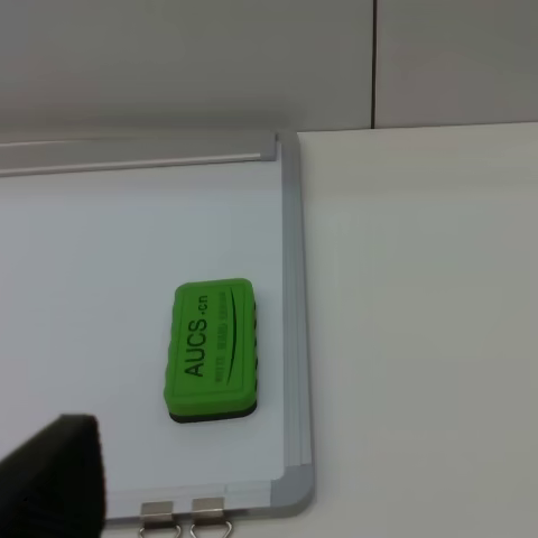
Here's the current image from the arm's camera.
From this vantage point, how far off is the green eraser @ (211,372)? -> 43.4 cm.
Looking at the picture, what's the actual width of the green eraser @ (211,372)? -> 5.6 cm.
